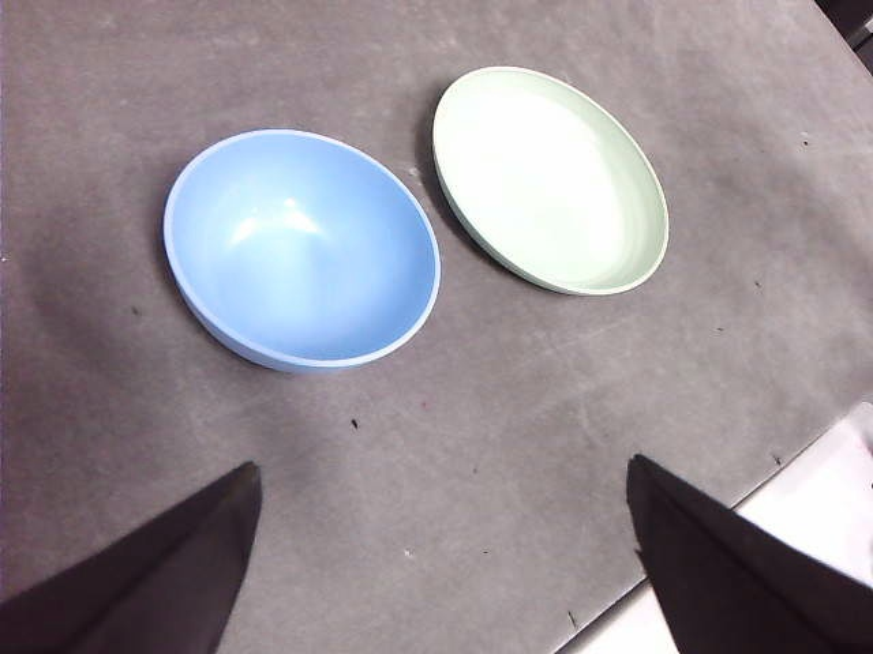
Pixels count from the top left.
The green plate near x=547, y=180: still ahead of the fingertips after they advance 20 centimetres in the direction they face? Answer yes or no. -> Yes
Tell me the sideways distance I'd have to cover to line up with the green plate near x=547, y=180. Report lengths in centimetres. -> 8 to the right
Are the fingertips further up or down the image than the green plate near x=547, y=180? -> Down
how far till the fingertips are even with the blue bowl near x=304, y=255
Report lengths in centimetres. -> 24
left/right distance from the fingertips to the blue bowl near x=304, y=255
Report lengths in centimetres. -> 8 to the left
